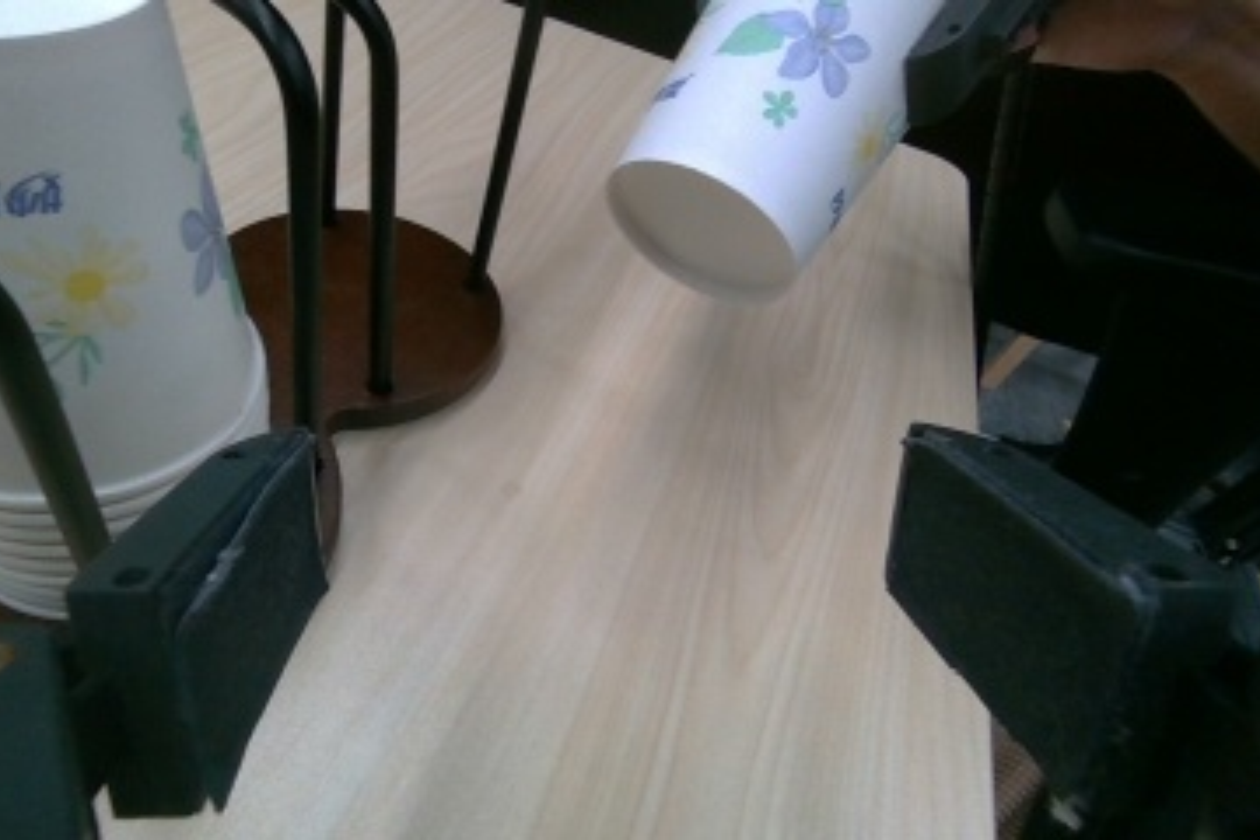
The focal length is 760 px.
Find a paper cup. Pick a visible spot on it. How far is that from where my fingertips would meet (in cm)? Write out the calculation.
Where the fingertips would meet: pixel (597, 470), depth ≈ 11.4 cm
Paper cup: pixel (771, 131), depth ≈ 17.0 cm
Forward = object depth - fingertip depth = 17.0 - 11.4 = 5.6 cm
Right of the fingertips ≈ 4.4 cm
Down from the fingertips ≈ -7.3 cm
Distance = √(forward² + right² + down²) = √(5.6² + 4.4² + (-7.3)²) = 10.2 cm
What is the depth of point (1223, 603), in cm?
5.9
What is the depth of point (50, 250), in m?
0.111
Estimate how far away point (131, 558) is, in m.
0.067
